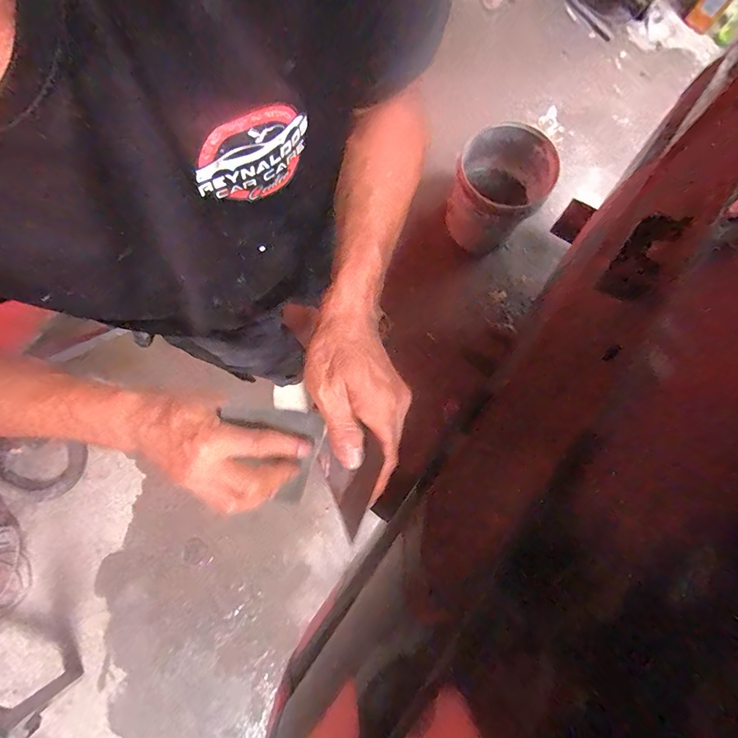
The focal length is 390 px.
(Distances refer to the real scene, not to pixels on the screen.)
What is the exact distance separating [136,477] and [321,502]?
2.005 ft

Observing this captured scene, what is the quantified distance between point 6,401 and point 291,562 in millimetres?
1105

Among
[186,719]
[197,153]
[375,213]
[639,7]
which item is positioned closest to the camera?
[197,153]

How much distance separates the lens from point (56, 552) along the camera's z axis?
122.6cm

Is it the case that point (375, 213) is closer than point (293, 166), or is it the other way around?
point (293, 166)

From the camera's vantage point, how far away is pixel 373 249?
31.3cm

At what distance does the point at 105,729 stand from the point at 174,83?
65.03 inches

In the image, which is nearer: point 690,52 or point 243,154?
point 243,154

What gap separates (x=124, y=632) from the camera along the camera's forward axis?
3.884ft

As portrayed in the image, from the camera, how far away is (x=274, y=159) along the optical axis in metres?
0.261

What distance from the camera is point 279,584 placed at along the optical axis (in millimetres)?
1239

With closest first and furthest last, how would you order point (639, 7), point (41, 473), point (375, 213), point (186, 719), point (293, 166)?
point (293, 166)
point (375, 213)
point (186, 719)
point (41, 473)
point (639, 7)

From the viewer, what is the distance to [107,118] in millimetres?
185

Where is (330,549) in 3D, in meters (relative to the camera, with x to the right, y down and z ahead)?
(-0.123, 0.581, 1.254)

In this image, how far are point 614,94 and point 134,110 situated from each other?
2010 millimetres

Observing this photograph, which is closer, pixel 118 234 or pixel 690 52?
pixel 118 234

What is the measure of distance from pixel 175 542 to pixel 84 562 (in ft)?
0.902

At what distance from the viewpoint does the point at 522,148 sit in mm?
1249

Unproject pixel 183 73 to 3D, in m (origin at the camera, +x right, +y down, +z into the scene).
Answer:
(-0.088, -0.140, 0.184)

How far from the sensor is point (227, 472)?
1.022 feet

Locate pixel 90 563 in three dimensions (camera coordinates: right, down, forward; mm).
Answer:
(-871, 607, 1215)

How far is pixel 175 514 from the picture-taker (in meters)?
1.273

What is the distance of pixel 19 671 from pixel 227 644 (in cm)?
60.6
